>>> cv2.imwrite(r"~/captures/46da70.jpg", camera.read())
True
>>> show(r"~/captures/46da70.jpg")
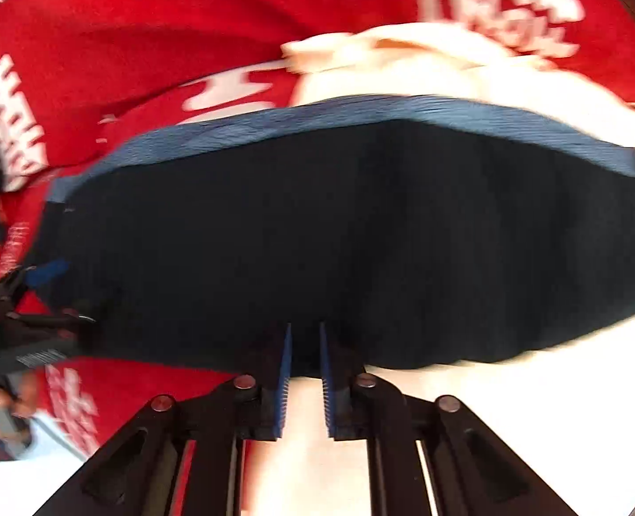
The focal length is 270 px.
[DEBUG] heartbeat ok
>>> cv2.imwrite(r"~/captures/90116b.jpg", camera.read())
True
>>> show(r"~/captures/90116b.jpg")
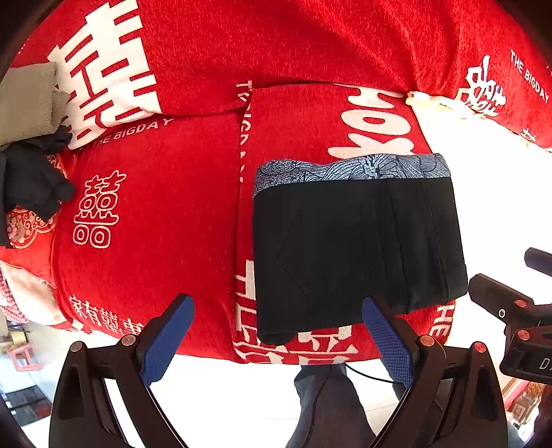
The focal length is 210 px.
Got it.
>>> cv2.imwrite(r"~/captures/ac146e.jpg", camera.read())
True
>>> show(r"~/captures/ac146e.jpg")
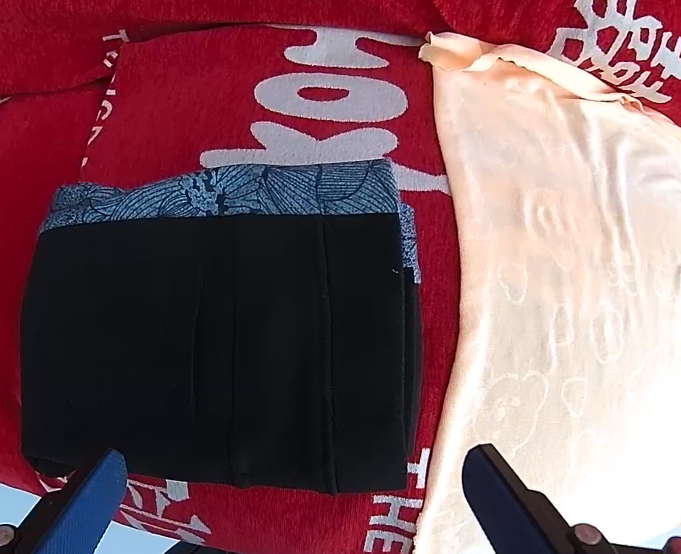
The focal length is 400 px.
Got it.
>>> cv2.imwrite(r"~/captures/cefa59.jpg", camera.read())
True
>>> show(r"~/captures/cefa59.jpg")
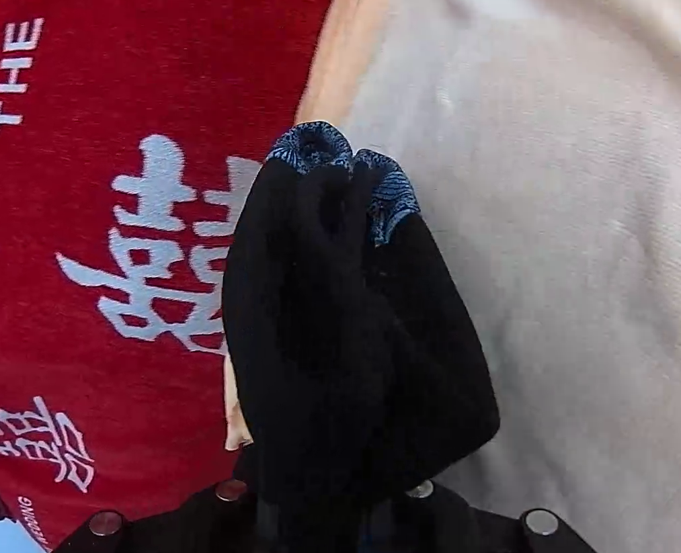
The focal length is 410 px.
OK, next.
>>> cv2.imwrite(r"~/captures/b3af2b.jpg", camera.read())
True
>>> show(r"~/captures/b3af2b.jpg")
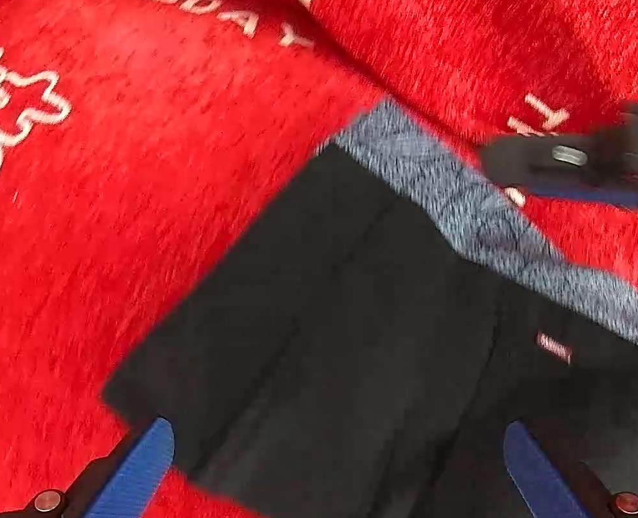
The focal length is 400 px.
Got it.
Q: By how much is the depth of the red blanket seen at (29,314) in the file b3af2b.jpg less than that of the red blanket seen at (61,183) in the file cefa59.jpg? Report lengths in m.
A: 0.130 metres
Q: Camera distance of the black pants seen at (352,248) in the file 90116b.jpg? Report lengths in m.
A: 0.224 metres
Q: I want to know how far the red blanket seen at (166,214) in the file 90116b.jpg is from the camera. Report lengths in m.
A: 0.335 metres
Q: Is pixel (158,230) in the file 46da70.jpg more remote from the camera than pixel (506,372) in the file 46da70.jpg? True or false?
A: True
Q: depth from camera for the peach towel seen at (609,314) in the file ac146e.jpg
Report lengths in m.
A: 0.304 metres
